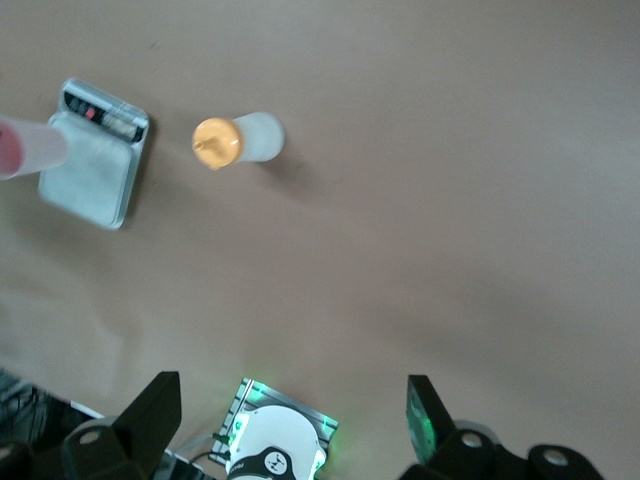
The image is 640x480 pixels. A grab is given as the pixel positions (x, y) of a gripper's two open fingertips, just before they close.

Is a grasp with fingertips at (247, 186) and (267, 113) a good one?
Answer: No

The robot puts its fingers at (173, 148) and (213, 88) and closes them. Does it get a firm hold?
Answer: No

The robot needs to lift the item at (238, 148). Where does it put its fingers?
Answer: [[219, 108], [230, 174]]

